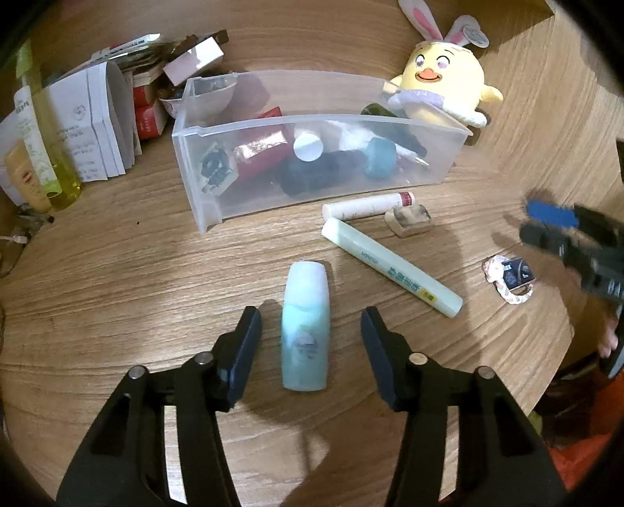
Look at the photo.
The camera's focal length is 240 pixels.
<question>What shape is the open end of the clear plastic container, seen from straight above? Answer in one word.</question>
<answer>Rectangular</answer>
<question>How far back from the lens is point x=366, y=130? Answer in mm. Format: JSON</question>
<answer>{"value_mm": 147}</answer>
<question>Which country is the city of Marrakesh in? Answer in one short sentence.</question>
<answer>Marrakesh is in Morocco.</answer>
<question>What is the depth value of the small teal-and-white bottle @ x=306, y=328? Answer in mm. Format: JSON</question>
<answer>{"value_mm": 111}</answer>
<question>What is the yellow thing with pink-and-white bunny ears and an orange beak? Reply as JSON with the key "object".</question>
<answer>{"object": "plush toy"}</answer>
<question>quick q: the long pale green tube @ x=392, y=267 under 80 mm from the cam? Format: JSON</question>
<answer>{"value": false}</answer>
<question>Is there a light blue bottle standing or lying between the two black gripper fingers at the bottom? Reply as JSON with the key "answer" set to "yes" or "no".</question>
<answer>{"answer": "yes"}</answer>
